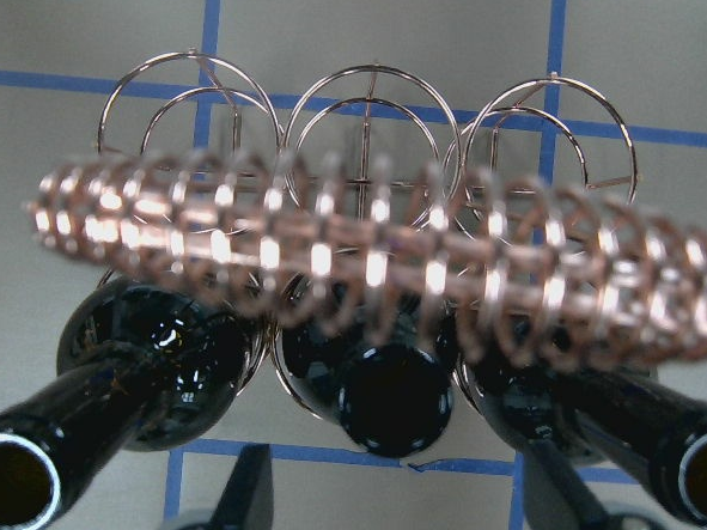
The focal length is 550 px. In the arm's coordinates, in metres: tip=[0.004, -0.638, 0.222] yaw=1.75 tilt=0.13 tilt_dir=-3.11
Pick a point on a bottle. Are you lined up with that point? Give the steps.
Bottle: pixel (153, 360)
Going straight down, the gripper lands at: (367, 359)
Error right in the image ≈ -0.077 m
Error up in the image ≈ 0.029 m
Image right, in the arm's axes = (cos(yaw), sin(yaw)) = (cos(1.75), sin(1.75)) = (-0.178, 0.984)
Image up, in the arm's axes = (-sin(yaw), cos(yaw)) = (-0.984, -0.178)
Move = error right * image right + error up * image up = -0.077 * (-0.178, 0.984) + 0.029 * (-0.984, -0.178) = (-0.015, -0.081) m
New position = tip + move = (0.004, -0.638) + (-0.015, -0.081) = (-0.011, -0.719) m
Length of the move = sqrt((-0.015)^2 + (-0.081)^2) = 0.082 m
Lined up (within 0.02 m)? 0.082 >= 0.02, so no
